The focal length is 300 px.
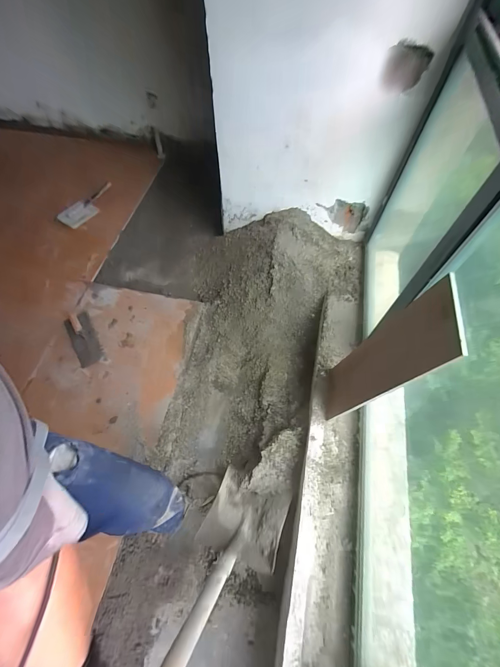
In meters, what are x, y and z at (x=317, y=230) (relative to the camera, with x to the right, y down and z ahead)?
(0.310, -0.470, 1.352)

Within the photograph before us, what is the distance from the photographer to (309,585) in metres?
0.827

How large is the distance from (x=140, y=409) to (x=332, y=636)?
0.905 meters

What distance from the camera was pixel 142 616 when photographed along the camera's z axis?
0.920 meters

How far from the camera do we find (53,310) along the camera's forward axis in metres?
1.319

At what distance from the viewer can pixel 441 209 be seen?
1.146 m

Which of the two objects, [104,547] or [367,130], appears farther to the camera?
[367,130]

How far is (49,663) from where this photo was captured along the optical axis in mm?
284

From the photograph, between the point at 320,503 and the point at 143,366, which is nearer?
the point at 320,503

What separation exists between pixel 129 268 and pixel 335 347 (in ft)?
3.770

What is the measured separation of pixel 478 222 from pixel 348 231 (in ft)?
2.826

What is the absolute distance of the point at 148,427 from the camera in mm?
1145

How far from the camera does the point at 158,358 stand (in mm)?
1275

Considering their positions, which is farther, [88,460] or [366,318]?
[366,318]

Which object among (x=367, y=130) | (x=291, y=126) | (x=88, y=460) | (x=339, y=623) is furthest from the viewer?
(x=367, y=130)

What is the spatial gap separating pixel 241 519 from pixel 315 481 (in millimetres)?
260

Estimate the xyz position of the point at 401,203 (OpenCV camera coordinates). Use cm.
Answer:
(60.6, -52.0, 118.7)

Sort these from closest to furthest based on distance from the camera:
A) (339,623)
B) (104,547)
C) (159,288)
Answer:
(339,623) → (104,547) → (159,288)

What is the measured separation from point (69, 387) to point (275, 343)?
869 millimetres

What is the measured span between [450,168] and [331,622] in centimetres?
142.9

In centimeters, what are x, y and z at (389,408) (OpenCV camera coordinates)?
(50.7, 27.2, 108.1)

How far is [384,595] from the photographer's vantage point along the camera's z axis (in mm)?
819

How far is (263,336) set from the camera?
128.6cm
